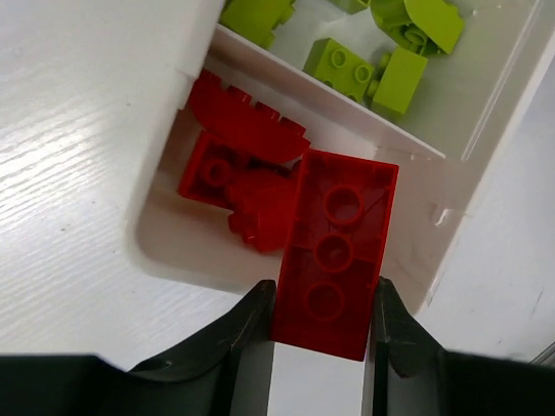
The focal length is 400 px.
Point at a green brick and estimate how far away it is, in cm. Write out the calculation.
Pixel: (331, 63)
Edges: (311, 51), (368, 84)
Apparent size = sqrt((368 - 311)^2 + (84 - 51)^2) = 66 px
Actual size ≈ 3.6 cm
Depth = focal length * actual size / apparent size = 400 * 3.6 / 66 = 21.8 cm
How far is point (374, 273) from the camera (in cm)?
12.9
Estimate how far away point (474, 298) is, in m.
0.357
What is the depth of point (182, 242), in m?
0.158
